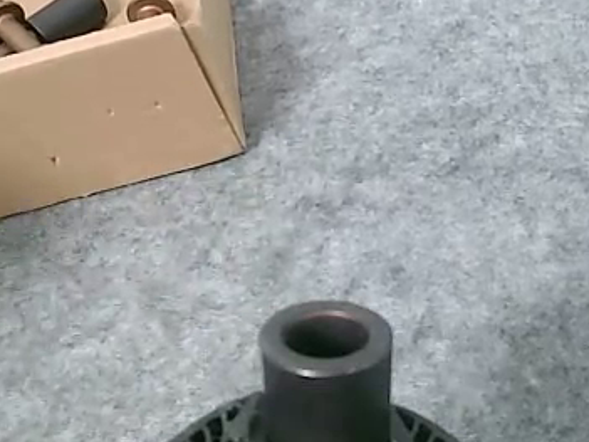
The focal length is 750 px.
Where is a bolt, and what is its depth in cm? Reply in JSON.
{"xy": [148, 2], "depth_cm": 32.9}
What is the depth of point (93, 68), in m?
0.249
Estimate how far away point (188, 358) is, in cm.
26.1
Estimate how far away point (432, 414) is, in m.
0.236
